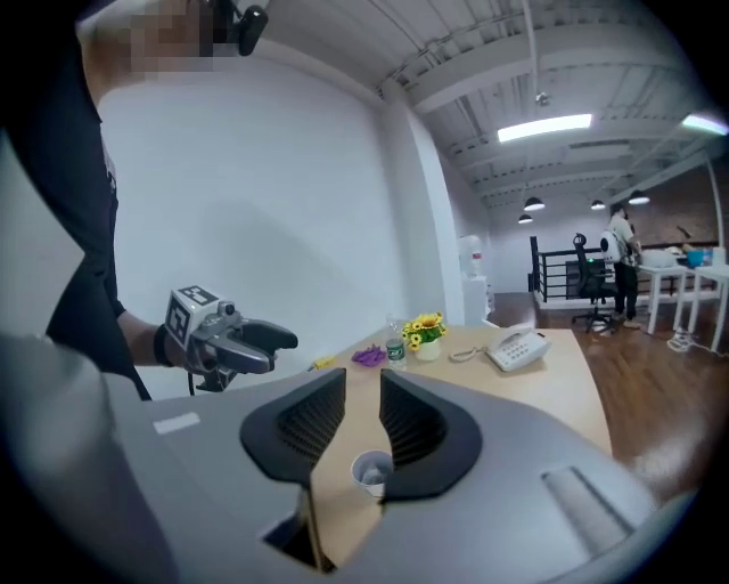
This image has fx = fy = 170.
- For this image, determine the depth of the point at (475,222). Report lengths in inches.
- The camera is 142.3 in from the point at (475,222).
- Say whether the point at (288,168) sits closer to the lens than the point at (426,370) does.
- No
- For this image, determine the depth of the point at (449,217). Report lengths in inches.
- Approximately 57.0 in.
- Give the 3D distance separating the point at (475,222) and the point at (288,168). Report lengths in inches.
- Best guess: 170.4 in.
